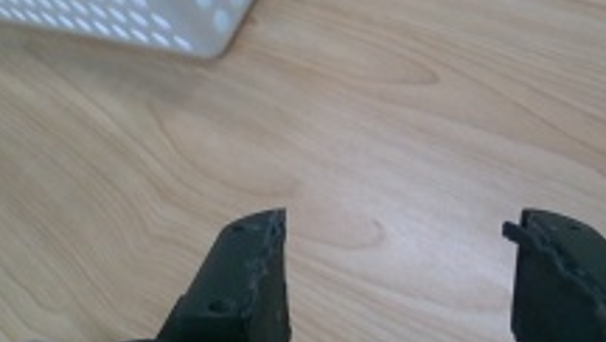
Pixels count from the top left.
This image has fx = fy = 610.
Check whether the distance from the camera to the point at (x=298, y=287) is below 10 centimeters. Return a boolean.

False

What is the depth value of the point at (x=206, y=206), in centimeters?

25.1 centimeters.

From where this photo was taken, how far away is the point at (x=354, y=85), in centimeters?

24.7 centimeters.

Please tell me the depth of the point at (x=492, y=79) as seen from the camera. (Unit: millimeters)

220 millimeters.

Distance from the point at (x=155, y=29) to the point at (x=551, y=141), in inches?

6.9 inches.

